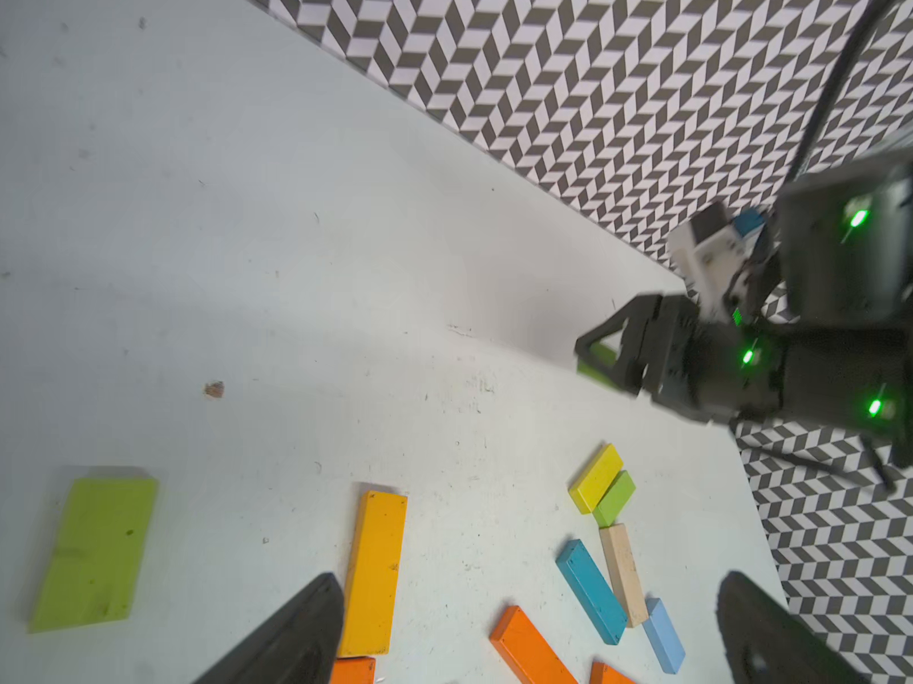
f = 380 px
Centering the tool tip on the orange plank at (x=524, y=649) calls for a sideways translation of 9 millimetres to the right.
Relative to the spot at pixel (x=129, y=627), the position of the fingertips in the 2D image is higher.
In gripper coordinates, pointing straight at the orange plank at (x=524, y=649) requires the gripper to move down.
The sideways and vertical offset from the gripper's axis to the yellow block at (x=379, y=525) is 88 millimetres to the left and 120 millimetres down.
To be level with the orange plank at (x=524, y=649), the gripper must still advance 108 millimetres.
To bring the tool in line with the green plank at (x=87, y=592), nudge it left.
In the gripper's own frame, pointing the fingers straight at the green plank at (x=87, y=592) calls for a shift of 193 millimetres to the left and 76 millimetres down.
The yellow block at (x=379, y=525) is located 193 millimetres from the end effector's fingertips.
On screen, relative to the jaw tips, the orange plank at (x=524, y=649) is lower.
